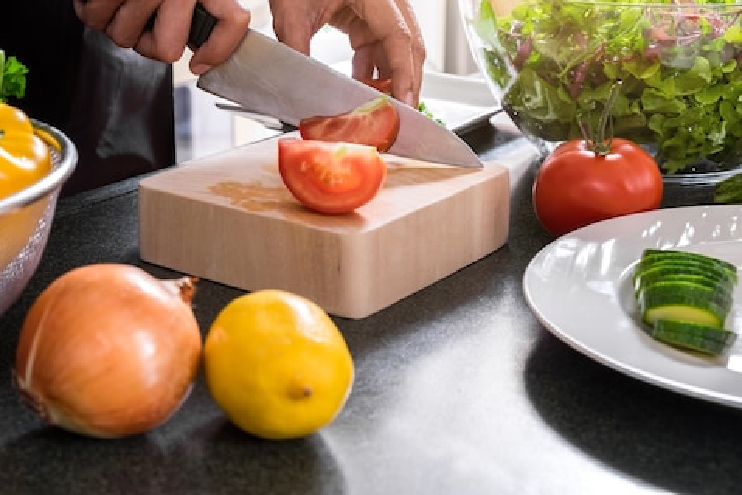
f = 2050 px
Q1. How much distance separates the camera from the whole red tomato at (595, 183)?
Options: 4.2 ft | 9.2 ft | 2.0 ft
A1. 4.2 ft

Q2. Check if pixel (388, 129) is closer to camera than the yellow lemon at (277, 365).
Options: Yes | No
A2. No

Q3. Which one is farther, camera-wise: the kitchen knife at (272, 72) or the brown onion at (109, 349)?
Options: the brown onion | the kitchen knife
A3. the kitchen knife

Q4. What's the depth of pixel (224, 38) in this frame?
Options: 13.7 ft | 24.4 ft | 4.3 ft | 7.7 ft
A4. 4.3 ft

Q5. How far does pixel (368, 311) lie from the point of view of this shot?
Options: 3.8 ft | 8.0 ft
A5. 3.8 ft

Q6. Quick one: depth of pixel (599, 160)?
Options: 13.7 ft | 4.3 ft | 24.5 ft | 7.7 ft
A6. 4.3 ft

